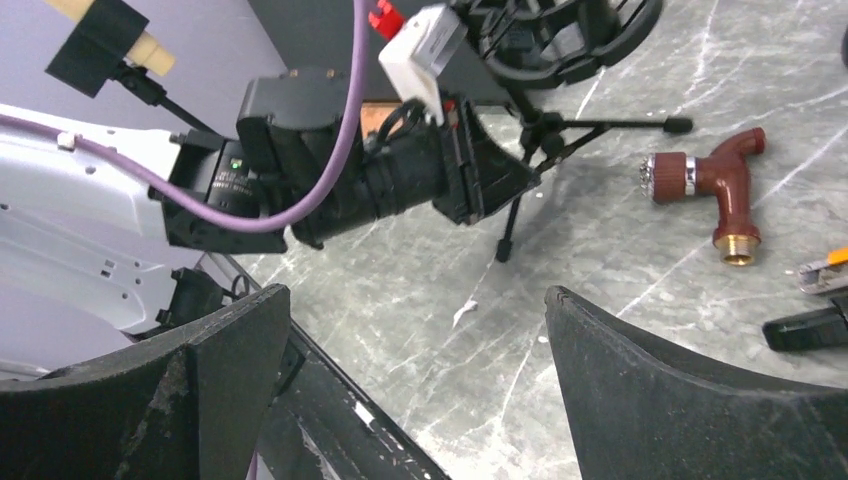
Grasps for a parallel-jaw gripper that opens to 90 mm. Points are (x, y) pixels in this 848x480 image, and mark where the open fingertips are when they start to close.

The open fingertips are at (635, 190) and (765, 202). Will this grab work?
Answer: Yes

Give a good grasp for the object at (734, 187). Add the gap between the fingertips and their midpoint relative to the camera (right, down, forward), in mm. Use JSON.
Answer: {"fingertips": [[632, 199], [769, 195]], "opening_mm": 90, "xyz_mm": [200, -31, 327]}

